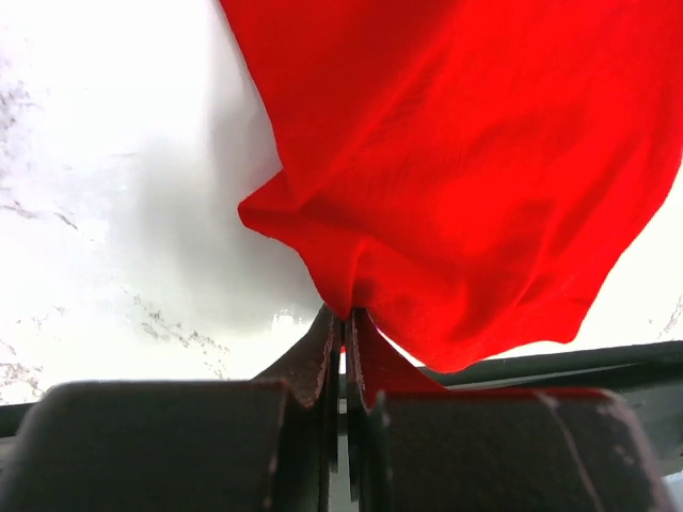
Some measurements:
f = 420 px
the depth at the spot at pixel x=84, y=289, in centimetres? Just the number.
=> 11.9
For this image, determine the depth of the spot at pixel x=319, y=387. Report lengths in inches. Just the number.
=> 2.9
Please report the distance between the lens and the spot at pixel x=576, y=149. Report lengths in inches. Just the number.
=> 6.0
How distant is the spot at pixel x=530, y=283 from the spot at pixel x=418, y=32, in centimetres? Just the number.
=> 11.0
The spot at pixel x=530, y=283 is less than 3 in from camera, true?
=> no
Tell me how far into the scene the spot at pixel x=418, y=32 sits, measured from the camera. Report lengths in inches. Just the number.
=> 4.3
